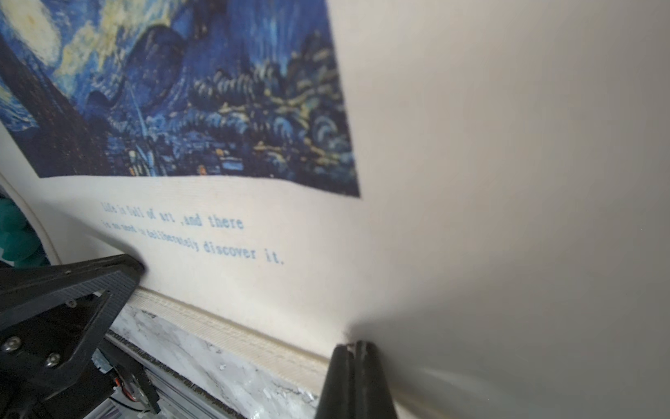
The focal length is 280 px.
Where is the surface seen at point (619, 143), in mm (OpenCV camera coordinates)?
(46, -10, 42)

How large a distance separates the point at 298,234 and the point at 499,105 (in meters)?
0.061

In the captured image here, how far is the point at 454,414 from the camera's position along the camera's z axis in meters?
0.087

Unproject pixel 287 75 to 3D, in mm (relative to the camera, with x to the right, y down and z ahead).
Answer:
(-10, -28, 61)

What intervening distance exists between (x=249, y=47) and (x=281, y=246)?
54 mm

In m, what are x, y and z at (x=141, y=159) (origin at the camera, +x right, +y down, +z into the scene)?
(-0.076, -0.019, 0.112)

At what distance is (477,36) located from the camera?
1.74 inches

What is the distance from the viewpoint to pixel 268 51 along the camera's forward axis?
61 millimetres

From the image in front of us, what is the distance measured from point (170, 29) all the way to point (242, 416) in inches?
9.25

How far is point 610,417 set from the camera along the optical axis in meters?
0.062

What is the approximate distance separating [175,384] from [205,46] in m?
0.290

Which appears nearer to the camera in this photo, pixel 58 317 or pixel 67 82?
pixel 67 82

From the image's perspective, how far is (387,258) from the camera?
7.5 cm

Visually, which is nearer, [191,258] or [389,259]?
[389,259]

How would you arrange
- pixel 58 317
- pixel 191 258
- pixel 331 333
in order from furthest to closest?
1. pixel 58 317
2. pixel 191 258
3. pixel 331 333

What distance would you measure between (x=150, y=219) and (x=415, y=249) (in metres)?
0.124

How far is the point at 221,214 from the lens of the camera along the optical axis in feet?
0.327

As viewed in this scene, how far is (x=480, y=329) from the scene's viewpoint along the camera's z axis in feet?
0.229

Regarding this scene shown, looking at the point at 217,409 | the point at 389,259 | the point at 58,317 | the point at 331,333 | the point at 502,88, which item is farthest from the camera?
the point at 217,409

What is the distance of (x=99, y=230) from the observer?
6.87 inches

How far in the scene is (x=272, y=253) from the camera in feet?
0.317

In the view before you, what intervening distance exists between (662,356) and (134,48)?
0.492 ft

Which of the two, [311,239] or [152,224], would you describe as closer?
[311,239]
